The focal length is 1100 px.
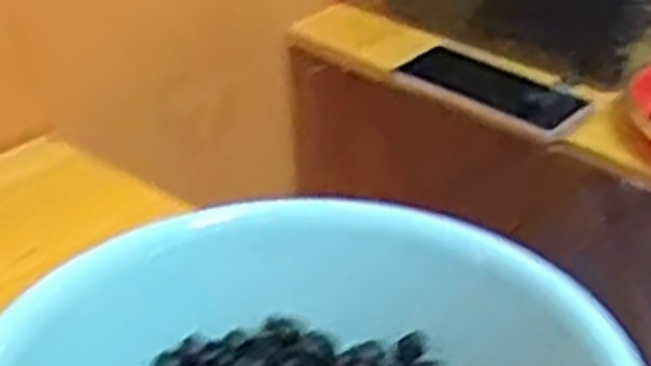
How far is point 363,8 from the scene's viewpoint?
1.046 m

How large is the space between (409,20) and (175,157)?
25.8 centimetres

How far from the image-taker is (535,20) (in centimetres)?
102.7

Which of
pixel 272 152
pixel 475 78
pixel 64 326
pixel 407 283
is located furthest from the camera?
pixel 272 152

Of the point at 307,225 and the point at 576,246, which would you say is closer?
the point at 307,225

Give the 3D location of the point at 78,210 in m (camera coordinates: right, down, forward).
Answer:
(-0.166, 0.019, 0.771)

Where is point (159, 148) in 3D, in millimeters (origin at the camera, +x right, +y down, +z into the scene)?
(-155, -33, 1069)

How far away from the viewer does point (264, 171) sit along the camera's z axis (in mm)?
1084

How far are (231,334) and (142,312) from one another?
0.056 m

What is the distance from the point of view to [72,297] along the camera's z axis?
1.792ft

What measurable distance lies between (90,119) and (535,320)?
619 millimetres

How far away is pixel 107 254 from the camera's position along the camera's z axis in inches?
21.90

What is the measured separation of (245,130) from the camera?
108.1 centimetres

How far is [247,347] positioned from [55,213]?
0.698 feet

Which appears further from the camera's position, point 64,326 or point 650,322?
point 650,322

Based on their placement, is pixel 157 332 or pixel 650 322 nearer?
pixel 157 332

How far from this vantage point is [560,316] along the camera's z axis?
0.552 metres

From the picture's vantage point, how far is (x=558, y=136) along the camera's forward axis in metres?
0.898

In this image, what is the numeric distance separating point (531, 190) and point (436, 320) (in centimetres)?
56.5

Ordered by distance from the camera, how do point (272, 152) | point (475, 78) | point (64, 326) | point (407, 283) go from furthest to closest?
point (272, 152)
point (475, 78)
point (407, 283)
point (64, 326)

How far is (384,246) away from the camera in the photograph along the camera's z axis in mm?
603

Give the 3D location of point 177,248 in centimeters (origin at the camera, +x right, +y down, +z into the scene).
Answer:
(-7.6, 3.4, 58.1)

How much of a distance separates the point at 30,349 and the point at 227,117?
1.861 ft
